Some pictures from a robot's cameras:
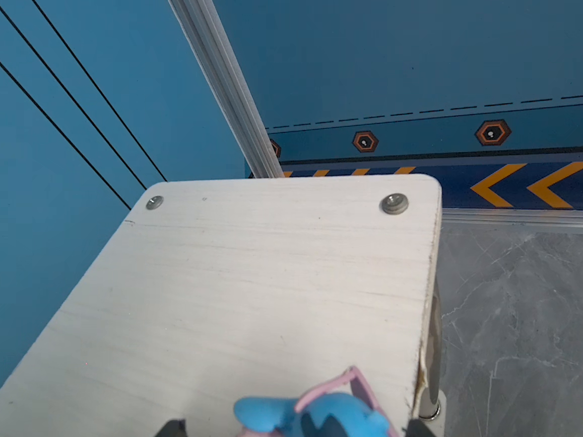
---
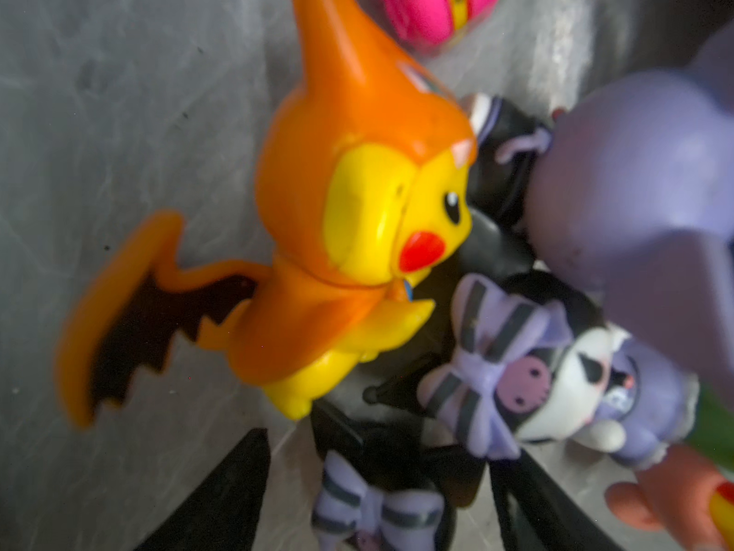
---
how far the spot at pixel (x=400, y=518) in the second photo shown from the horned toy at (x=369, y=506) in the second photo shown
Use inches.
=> 0.3
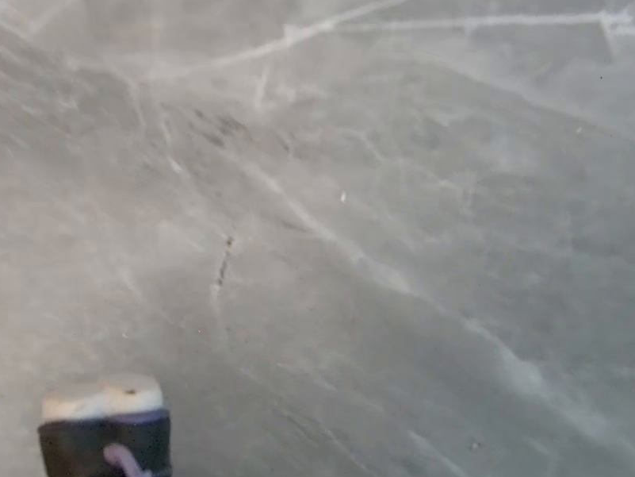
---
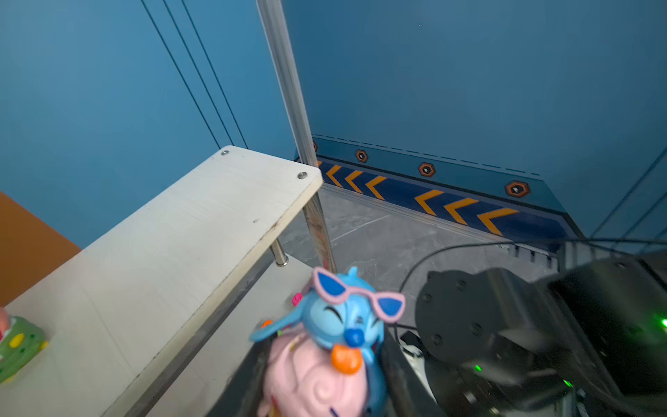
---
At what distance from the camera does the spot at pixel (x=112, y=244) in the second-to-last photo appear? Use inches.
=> 5.3
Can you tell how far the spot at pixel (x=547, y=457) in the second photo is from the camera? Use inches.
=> 4.0
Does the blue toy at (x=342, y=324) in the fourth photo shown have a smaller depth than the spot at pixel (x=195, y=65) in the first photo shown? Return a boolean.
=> True
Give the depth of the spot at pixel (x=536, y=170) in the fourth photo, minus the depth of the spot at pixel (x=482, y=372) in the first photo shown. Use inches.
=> 3.0
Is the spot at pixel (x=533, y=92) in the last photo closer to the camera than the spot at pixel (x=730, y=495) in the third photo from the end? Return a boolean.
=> False
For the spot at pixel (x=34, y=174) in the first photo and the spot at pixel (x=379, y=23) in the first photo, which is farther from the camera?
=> spot at pixel (x=379, y=23) in the first photo
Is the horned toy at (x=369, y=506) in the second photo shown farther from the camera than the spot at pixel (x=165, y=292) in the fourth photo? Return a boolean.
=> False
